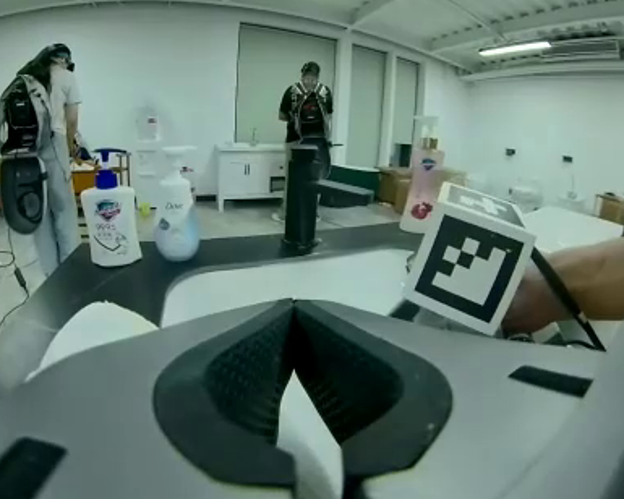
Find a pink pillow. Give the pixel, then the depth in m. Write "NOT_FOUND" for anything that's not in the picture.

NOT_FOUND

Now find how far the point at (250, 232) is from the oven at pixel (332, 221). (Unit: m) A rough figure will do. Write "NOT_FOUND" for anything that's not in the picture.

NOT_FOUND

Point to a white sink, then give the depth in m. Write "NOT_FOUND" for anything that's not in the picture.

(289, 284), 0.4 m

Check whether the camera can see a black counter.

yep

